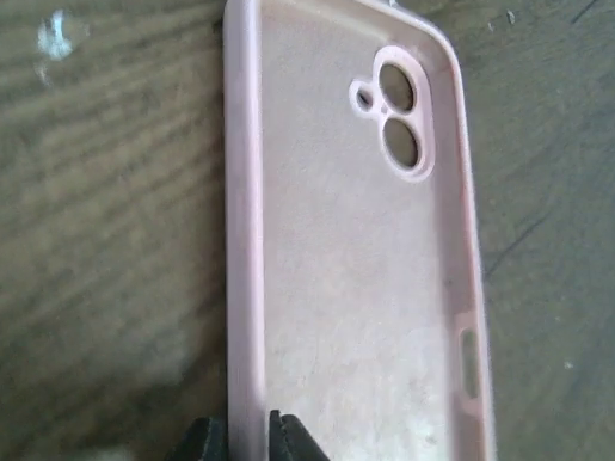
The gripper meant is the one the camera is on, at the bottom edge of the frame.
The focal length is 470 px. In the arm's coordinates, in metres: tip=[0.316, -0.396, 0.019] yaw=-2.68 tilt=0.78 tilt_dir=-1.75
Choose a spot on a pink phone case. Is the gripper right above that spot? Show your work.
Pink phone case: pixel (356, 317)
Where the gripper would land: (246, 444)
Error right in the image ≈ 0.035 m
Error up in the image ≈ 0.027 m
Image right, in the arm's axes = (cos(yaw), sin(yaw)) = (cos(-2.68), sin(-2.68)) = (-0.895, -0.445)
Image up, in the arm's axes = (-sin(yaw), cos(yaw)) = (0.445, -0.895)
Move = error right × image right + error up × image up = 0.035 × (-0.895, -0.445) + 0.027 × (0.445, -0.895) = (-0.019, -0.040) m
New position = tip + move = (0.316, -0.396) + (-0.019, -0.040) = (0.297, -0.436) m
Length of the move = √((-0.019)² + (-0.040)²) = 0.044 m
Lined up (within 0.02 m)? 0.044 ≥ 0.02, so no
